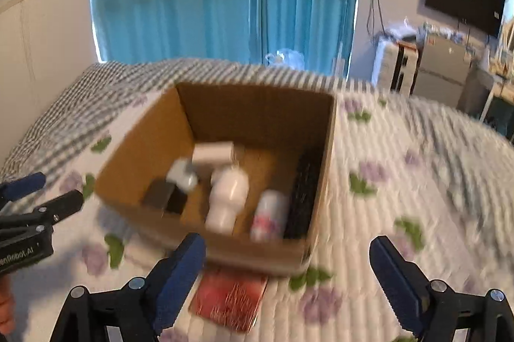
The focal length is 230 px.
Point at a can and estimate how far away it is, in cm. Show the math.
Position in the image: (270, 215)
Edge pixels: (254, 213), (286, 220)
Apparent size = √((286 − 254)² + (220 − 213)²) = 33 px
Real size ≈ 3.5 cm
Distance = focal length × real size ÷ apparent size = 230 × 3.5 ÷ 33 = 24.4 cm
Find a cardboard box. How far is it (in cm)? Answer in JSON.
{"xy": [228, 183], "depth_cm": 25.4}
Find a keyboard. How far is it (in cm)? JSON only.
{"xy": [306, 194], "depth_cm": 26.5}
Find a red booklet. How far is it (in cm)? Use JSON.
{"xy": [228, 300], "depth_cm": 20.4}
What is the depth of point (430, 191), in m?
0.267
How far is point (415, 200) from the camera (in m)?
0.263
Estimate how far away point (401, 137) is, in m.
0.352
